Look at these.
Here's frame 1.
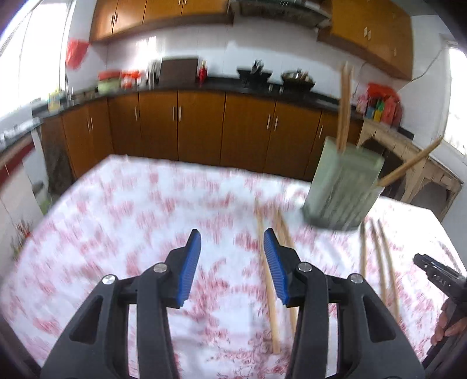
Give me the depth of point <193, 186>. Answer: 0.356 m
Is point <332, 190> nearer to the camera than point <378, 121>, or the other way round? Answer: Point <332, 190>
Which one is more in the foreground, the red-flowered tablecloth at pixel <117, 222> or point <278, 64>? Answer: The red-flowered tablecloth at pixel <117, 222>
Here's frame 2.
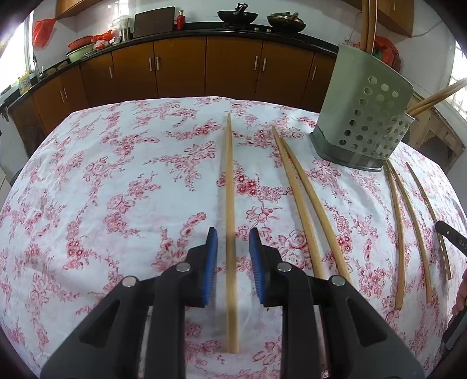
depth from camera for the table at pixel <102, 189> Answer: 0.145 m
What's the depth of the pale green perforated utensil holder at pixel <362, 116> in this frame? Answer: 0.147 m
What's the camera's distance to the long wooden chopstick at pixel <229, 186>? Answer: 0.160 m
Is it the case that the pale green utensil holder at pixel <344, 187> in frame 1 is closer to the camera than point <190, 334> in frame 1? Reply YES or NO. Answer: NO
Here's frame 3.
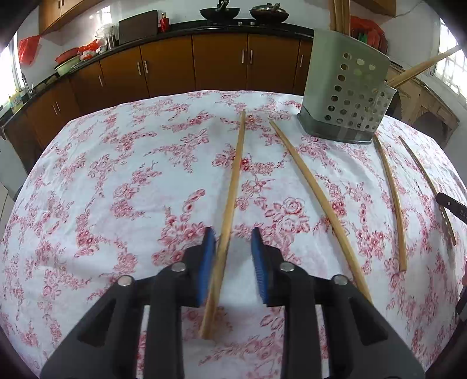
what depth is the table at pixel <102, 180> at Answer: 0.160 m
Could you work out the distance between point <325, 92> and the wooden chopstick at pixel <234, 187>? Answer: 0.156 m
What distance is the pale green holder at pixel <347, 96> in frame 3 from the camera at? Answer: 0.161 m
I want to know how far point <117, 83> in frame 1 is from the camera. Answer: 1.434 m
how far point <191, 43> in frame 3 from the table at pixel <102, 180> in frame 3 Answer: 1.224 m
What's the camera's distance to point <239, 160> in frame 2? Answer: 0.185 m
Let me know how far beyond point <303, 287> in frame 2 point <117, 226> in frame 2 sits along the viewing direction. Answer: 0.062 m
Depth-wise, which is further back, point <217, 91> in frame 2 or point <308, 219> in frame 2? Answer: Point <217, 91> in frame 2
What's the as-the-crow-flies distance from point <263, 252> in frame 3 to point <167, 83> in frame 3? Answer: 1.407 m
